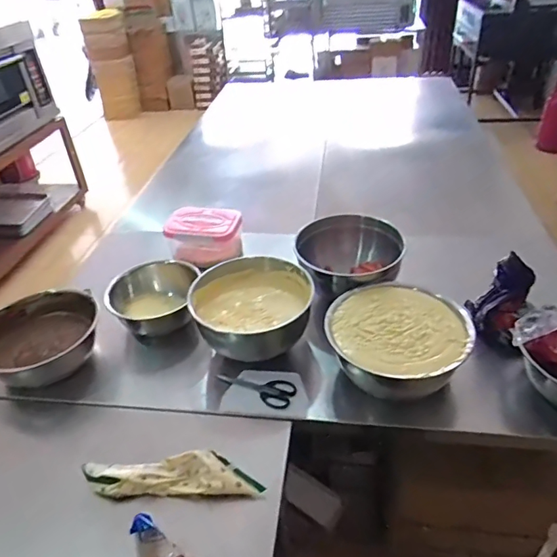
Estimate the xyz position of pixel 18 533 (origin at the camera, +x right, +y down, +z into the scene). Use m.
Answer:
(-0.524, 0.514, 0.935)

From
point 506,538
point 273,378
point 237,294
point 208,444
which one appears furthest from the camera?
point 506,538

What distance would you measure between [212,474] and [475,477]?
0.74m

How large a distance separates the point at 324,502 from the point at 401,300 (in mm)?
636

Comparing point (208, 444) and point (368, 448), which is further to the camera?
point (368, 448)

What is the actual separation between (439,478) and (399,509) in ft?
0.84

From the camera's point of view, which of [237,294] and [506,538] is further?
[506,538]

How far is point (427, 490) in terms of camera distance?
133.1cm

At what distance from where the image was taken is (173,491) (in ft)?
2.87

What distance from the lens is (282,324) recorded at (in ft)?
3.52

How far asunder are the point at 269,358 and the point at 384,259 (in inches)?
18.42

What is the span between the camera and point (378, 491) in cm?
146.4

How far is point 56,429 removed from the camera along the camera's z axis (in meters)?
1.08

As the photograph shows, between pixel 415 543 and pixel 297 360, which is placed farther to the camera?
pixel 415 543

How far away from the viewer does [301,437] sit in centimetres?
152.9

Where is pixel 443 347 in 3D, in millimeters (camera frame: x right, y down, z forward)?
(338, 142, 954)

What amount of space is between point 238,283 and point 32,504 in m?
0.65

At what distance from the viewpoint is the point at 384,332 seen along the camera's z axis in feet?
3.27

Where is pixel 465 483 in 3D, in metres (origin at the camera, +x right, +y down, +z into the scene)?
(0.498, 0.545, 1.237)

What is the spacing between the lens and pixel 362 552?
1.51 metres

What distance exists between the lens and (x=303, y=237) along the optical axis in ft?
4.38

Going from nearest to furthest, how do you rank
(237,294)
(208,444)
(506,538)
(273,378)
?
(208,444)
(273,378)
(237,294)
(506,538)

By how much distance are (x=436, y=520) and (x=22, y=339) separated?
1.27m
